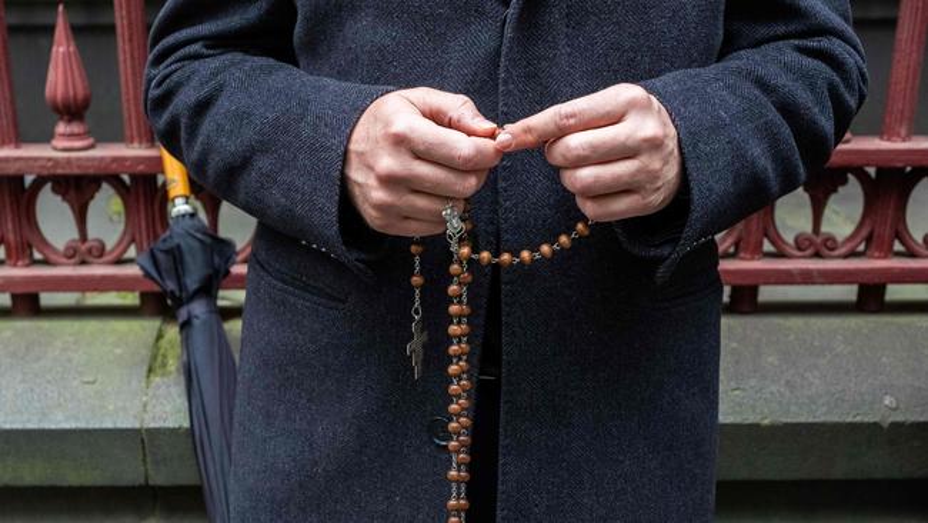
Tell me the distance from the viewpoint to the coat pocket at (297, 283).
[a] 1.53 m [b] 0.96 m
a
